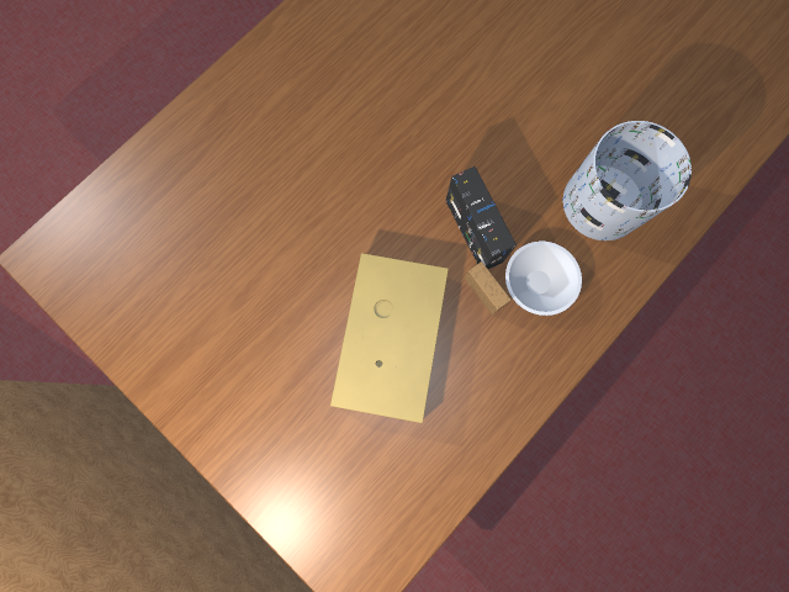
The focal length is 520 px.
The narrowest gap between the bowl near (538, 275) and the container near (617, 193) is 4.4 cm.
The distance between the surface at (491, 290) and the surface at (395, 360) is 15.2 cm.
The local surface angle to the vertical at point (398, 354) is 90 deg.
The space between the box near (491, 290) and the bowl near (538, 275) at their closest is 0.6 cm.
